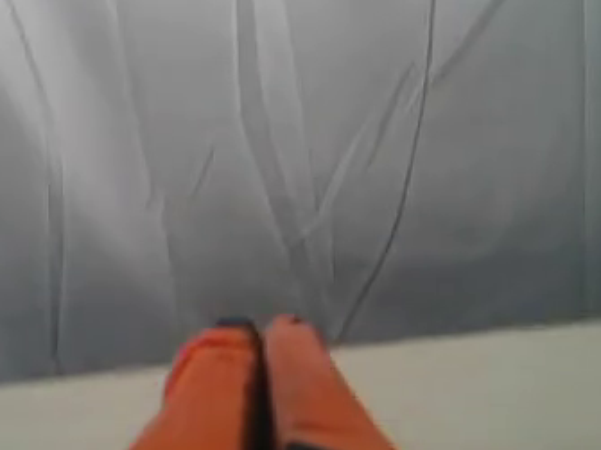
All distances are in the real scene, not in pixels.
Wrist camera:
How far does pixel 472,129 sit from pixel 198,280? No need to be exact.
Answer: 292 millimeters.
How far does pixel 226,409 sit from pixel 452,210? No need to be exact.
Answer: 767 millimeters.
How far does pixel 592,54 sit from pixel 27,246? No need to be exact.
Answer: 538 millimeters.
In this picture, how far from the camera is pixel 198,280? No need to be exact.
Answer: 842 millimeters.
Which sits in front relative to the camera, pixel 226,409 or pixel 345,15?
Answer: Pixel 226,409.
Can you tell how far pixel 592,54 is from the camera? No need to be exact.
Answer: 797 millimeters.
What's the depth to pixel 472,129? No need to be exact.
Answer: 815 millimeters.
